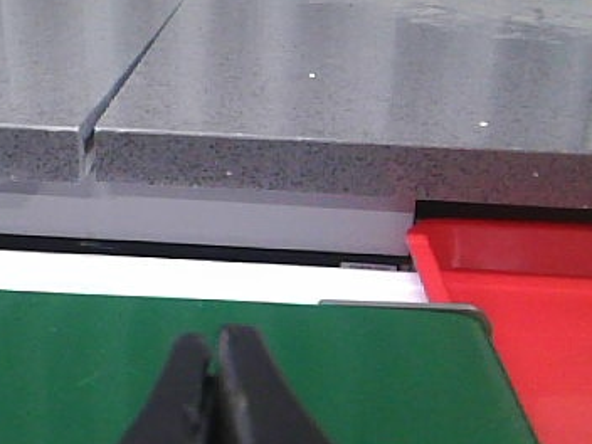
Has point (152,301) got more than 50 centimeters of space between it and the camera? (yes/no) No.
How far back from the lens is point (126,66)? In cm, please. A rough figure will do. Roughly 68 centimeters.
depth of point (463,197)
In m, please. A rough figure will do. Roughly 0.55 meters.
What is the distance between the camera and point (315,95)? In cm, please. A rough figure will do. Roughly 63 centimeters.
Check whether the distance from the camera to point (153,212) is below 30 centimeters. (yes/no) No.
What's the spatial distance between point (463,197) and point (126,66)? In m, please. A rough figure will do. Roughly 0.30 meters.
